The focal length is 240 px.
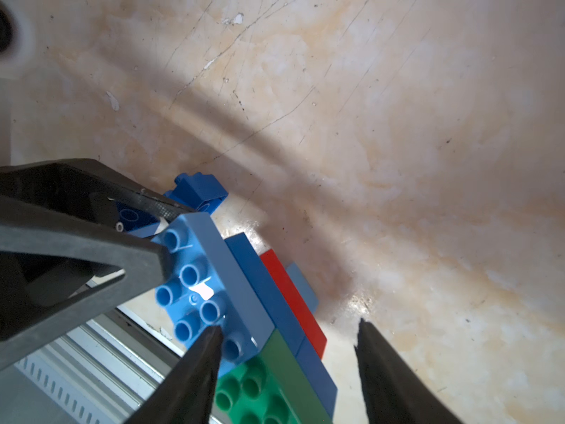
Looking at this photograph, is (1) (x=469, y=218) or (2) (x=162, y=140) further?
(2) (x=162, y=140)

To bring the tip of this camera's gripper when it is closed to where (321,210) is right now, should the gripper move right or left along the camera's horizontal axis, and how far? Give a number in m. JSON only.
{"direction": "right", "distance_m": 0.024}

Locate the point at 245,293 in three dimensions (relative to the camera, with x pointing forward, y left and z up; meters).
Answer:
(0.110, 0.017, -0.035)

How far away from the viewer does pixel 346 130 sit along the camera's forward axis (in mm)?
150

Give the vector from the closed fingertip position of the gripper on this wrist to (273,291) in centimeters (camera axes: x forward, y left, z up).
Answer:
(3.1, 0.7, 1.0)

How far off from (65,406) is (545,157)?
47.2 cm

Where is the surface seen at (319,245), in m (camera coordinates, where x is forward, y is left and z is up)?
(0.167, -0.026, -0.022)

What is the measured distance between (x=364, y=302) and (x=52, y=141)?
298 mm

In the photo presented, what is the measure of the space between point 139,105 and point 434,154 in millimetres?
215

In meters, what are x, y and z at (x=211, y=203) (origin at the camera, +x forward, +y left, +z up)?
(0.180, 0.053, 0.006)

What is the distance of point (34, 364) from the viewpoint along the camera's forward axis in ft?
0.909

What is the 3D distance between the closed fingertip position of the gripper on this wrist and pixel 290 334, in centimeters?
2.5

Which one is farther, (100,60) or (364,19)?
(100,60)

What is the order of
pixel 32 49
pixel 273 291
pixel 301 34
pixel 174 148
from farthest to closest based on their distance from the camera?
pixel 32 49
pixel 174 148
pixel 301 34
pixel 273 291

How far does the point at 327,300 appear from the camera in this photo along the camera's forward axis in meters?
0.172

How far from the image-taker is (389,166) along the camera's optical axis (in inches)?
5.78

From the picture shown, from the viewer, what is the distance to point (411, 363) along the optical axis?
6.42 inches

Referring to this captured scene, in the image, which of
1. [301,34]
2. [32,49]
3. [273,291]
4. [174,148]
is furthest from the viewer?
[32,49]

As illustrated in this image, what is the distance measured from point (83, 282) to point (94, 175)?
0.060 meters

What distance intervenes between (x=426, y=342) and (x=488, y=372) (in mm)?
39

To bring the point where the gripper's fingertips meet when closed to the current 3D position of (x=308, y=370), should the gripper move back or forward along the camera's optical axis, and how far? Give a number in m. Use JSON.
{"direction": "forward", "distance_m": 0.020}

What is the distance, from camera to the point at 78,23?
192mm

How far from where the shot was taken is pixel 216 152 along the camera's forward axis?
0.177m

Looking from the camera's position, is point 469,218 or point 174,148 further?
point 174,148

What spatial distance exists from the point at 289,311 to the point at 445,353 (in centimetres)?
11.4

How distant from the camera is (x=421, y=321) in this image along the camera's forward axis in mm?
157

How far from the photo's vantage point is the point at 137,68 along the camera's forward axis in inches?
7.23
